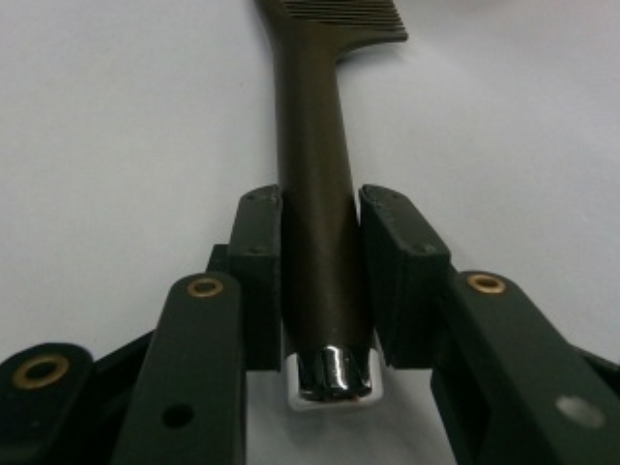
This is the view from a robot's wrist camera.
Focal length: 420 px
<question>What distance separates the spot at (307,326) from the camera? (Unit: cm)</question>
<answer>8 centimetres</answer>
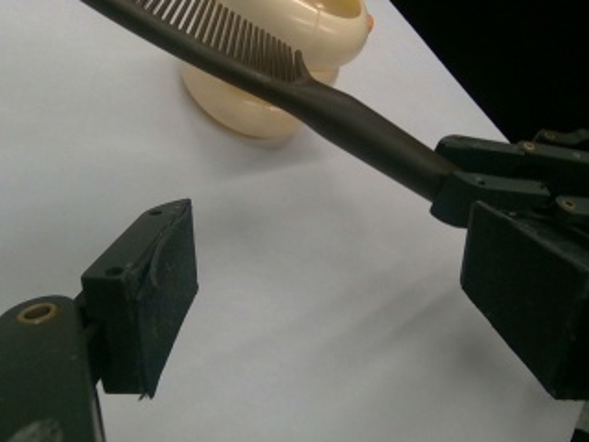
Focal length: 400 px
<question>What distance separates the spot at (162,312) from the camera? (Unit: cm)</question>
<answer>8 centimetres</answer>
